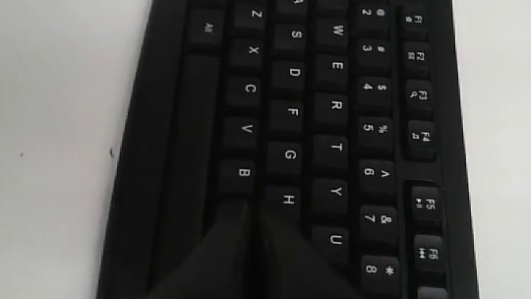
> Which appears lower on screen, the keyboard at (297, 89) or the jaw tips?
the jaw tips
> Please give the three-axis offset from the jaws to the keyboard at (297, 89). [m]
0.02 m to the right; 0.01 m up; 0.10 m forward
